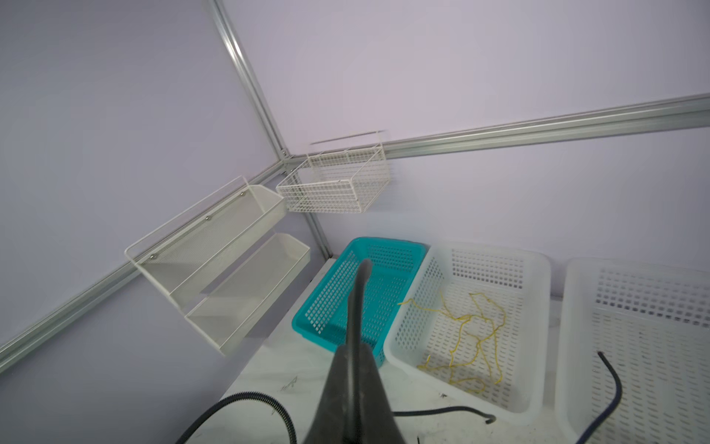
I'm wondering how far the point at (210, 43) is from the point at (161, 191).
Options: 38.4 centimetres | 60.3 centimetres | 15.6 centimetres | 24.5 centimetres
38.4 centimetres
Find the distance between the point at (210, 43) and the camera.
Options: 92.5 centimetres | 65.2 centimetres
65.2 centimetres
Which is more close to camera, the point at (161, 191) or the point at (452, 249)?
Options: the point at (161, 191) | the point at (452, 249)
the point at (161, 191)
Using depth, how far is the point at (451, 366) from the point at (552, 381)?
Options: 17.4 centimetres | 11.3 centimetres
17.4 centimetres
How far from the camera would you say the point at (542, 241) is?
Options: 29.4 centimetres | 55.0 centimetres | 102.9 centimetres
55.0 centimetres
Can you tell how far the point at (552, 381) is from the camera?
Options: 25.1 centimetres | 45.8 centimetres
45.8 centimetres
